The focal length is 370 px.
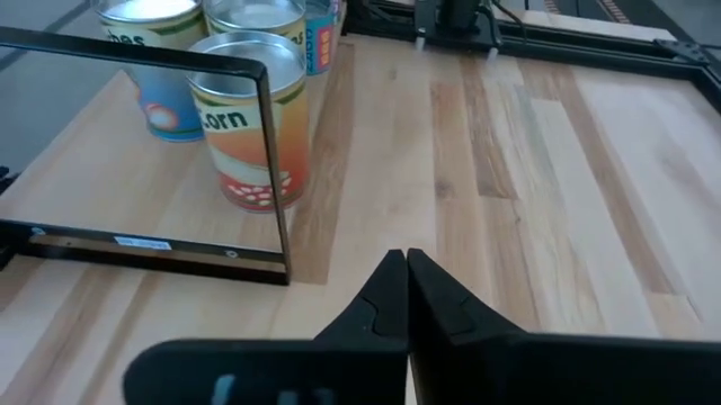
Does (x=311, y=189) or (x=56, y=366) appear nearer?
(x=56, y=366)

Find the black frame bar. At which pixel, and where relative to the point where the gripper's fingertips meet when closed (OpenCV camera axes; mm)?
[270, 169], offset (-55, -36, 65)

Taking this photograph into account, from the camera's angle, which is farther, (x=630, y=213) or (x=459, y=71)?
(x=459, y=71)

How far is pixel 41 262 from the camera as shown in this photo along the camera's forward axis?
266 mm

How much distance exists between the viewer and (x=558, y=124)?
44.3cm

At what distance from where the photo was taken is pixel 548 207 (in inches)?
13.93

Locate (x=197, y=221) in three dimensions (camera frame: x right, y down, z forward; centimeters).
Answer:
(-11.4, 1.0, 25.0)

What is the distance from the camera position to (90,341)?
0.777 feet

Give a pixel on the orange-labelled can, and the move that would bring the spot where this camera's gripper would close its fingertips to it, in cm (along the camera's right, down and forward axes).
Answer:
(250, 134), offset (-7.3, -5.8, 9.4)

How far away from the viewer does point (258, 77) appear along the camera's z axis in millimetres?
137

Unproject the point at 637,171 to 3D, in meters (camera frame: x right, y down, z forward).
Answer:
(0.303, -0.038, 0.401)

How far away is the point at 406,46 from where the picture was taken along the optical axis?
525 mm

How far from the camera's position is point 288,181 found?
9.75 inches

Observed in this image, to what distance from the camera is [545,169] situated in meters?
0.389

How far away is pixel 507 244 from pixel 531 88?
27.3cm

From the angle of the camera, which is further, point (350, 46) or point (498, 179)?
point (350, 46)

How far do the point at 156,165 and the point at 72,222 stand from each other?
6.5cm

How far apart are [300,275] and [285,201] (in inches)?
2.43

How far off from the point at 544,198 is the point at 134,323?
0.365m
